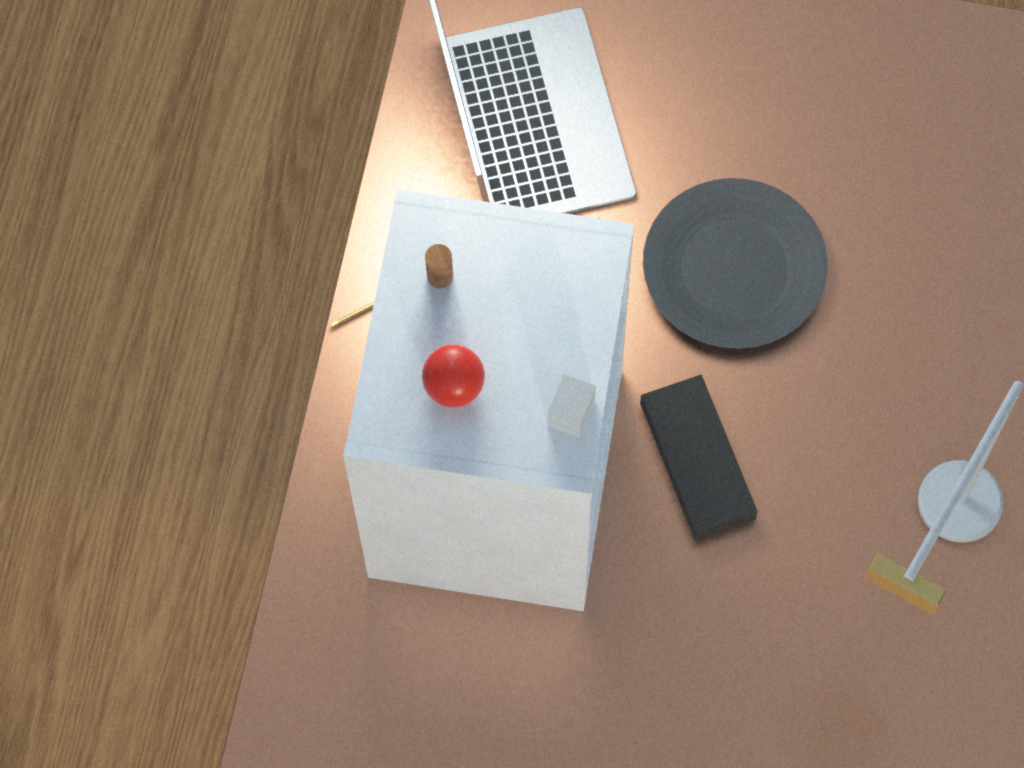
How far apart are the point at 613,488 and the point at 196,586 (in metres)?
1.009

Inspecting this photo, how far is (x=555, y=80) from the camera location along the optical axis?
3.787 metres

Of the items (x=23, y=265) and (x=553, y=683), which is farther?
(x=23, y=265)

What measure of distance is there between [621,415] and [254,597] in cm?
95.5

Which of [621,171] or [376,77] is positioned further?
[376,77]

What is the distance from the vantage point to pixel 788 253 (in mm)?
3699

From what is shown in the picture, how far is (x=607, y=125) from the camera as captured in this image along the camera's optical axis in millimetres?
3762

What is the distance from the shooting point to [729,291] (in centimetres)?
368.2

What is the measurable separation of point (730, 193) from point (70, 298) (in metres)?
1.313

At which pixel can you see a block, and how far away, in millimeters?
(571, 405), 3069 millimeters

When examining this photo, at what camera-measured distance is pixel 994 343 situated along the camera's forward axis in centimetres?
365.7

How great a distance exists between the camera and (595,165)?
3.741 meters

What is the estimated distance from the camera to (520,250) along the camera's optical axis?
3.183 metres

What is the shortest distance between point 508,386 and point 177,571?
4.519ft

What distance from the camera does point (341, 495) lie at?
11.778ft

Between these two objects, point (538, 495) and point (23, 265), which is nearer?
point (538, 495)

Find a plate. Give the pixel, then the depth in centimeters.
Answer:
[735, 263], 369.7 centimeters

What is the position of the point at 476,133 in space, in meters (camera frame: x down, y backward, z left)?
(-0.345, -3.758, 0.049)

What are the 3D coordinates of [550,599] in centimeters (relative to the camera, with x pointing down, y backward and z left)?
(27.7, -350.6, -4.9)
